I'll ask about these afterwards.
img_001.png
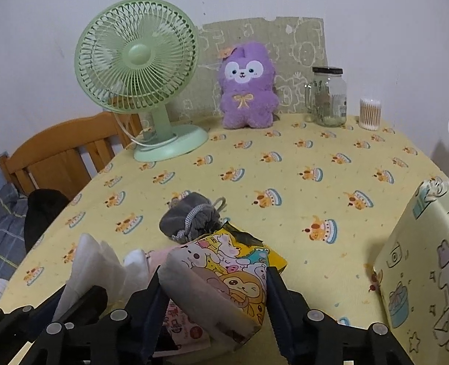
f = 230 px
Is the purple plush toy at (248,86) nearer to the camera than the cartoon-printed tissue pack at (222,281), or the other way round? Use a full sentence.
Of the two, the cartoon-printed tissue pack at (222,281) and the purple plush toy at (248,86), the one nearest the camera is the cartoon-printed tissue pack.

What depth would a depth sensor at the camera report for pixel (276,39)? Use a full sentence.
Judging by eye, pixel (276,39) is 492 millimetres from the camera.

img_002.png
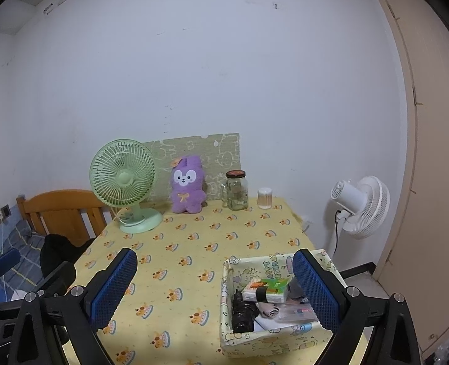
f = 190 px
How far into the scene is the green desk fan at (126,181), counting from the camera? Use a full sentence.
The green desk fan at (126,181) has a depth from the camera of 502 millimetres.

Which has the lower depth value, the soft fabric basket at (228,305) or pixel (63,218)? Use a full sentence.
From the camera's viewpoint, the closer of the soft fabric basket at (228,305) and pixel (63,218) is the soft fabric basket at (228,305).

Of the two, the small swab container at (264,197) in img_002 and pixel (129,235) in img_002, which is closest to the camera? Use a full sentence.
When the small swab container at (264,197) in img_002 and pixel (129,235) in img_002 are compared by distance to the camera, the closer is pixel (129,235) in img_002.

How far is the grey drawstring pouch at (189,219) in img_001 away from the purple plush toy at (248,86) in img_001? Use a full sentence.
The real-world distance between the grey drawstring pouch at (189,219) in img_001 and the purple plush toy at (248,86) in img_001 is approximately 376 millimetres.

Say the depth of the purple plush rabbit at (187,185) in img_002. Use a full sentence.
Seen from the camera, the purple plush rabbit at (187,185) in img_002 lies at a depth of 702 millimetres.

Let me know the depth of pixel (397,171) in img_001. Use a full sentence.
The camera's distance to pixel (397,171) in img_001 comes out to 287 millimetres.

